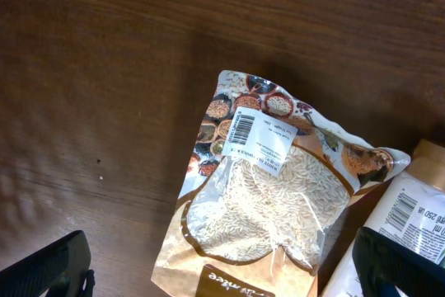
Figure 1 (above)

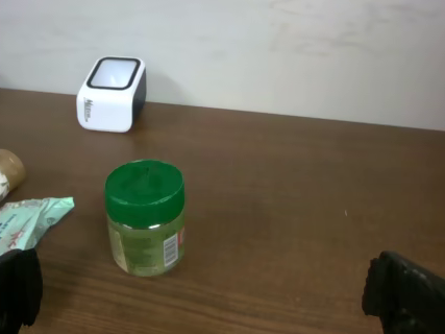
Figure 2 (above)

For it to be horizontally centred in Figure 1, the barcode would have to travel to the left.
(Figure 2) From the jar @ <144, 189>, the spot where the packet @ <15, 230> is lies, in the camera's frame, 0.116 m left, 0.038 m down and 0.018 m forward.
